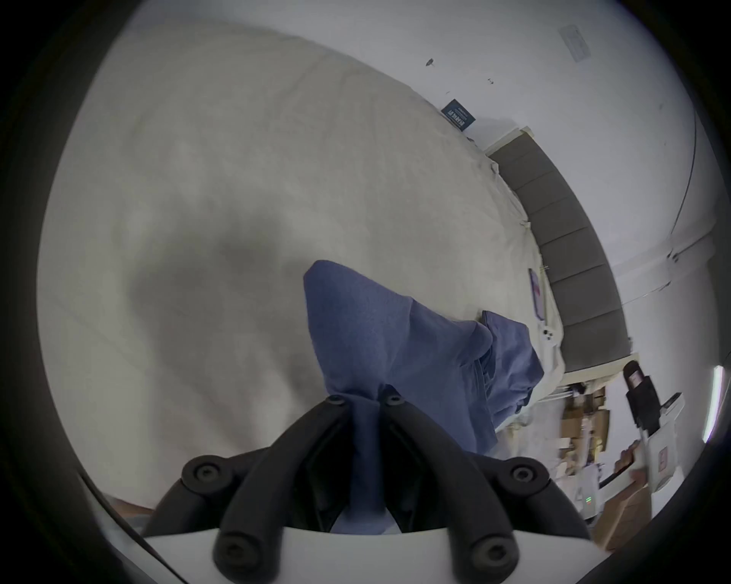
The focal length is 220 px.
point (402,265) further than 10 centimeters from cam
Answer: Yes.
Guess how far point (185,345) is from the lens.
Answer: Roughly 10.1 centimeters.
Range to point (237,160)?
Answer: Depth: 14.9 centimeters.
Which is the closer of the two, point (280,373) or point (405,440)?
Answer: Looks like point (405,440).
